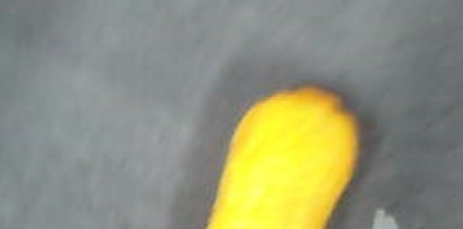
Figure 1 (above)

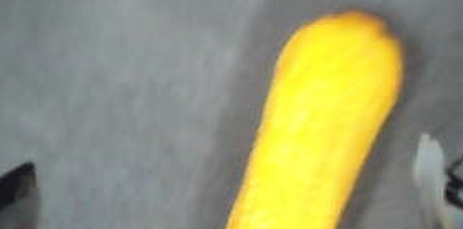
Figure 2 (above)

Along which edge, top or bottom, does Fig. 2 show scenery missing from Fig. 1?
bottom
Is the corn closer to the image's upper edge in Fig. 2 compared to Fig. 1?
yes
